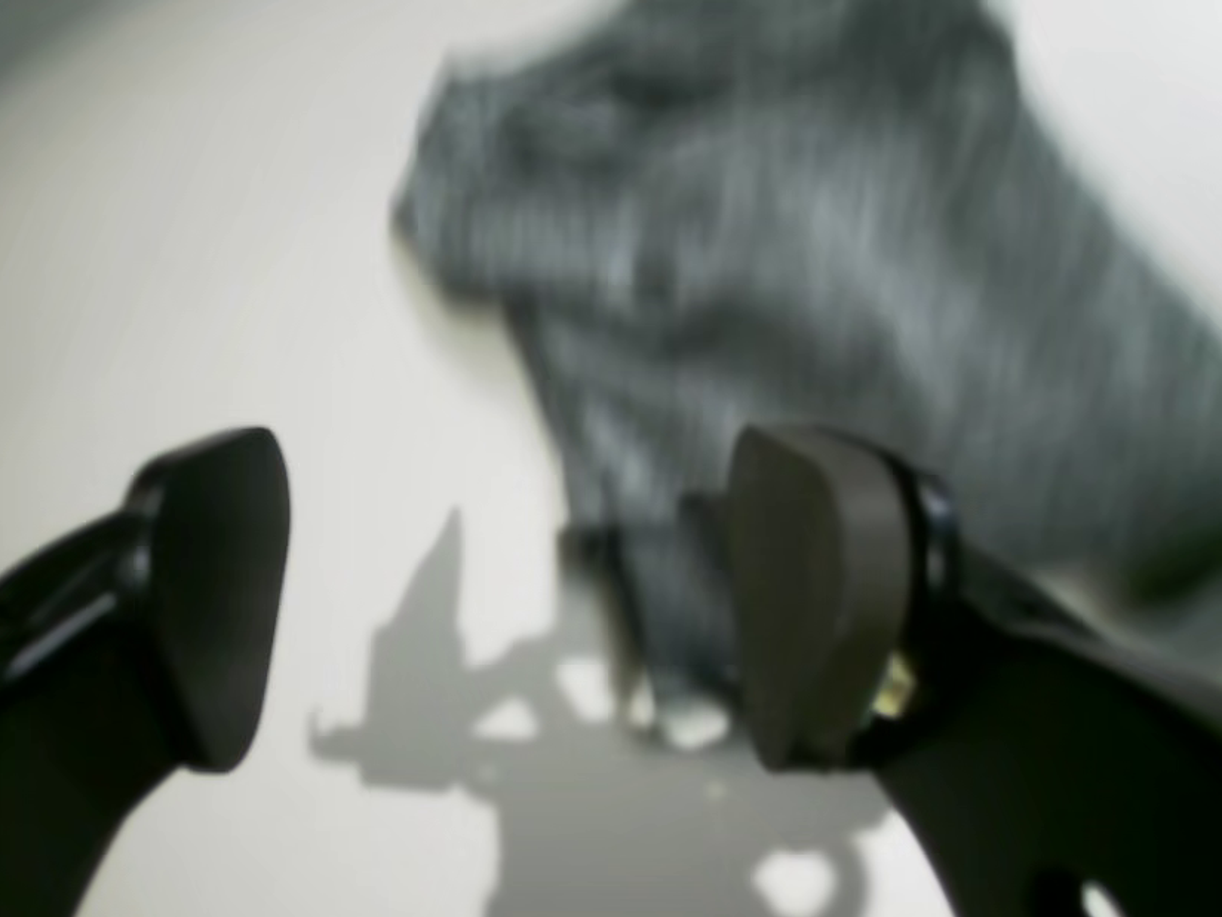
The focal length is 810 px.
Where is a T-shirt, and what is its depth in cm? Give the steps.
Location: (838, 281)
Opposite edges: (565, 476), (1085, 183)
Span in the image = sqrt((1085 - 565)^2 + (476 - 183)^2) = 597 px
True span: about 16.4 cm
Depth = focal length * true span / span in the image = 810 * 16.4 / 597 = 22.3 cm
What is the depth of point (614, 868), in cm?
23.2
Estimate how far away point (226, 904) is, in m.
0.276
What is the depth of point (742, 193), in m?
0.253
